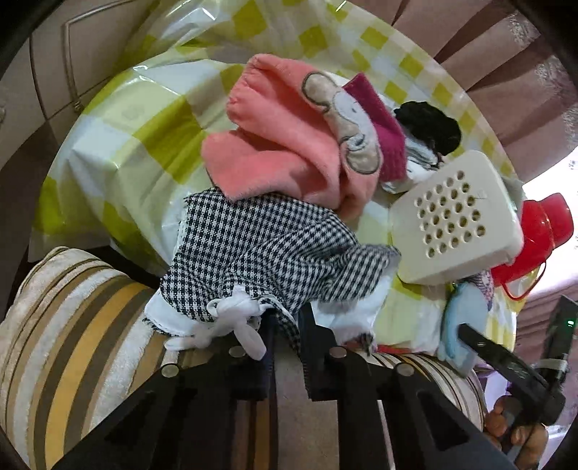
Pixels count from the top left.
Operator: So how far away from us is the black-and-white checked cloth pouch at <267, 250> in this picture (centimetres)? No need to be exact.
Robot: approximately 12 centimeters
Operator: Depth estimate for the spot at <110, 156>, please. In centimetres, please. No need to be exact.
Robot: approximately 10 centimeters
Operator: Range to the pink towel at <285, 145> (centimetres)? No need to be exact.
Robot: approximately 12 centimeters
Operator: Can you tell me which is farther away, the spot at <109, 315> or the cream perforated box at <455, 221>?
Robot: the cream perforated box at <455, 221>
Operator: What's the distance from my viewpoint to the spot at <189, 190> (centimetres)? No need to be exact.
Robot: approximately 14 centimeters
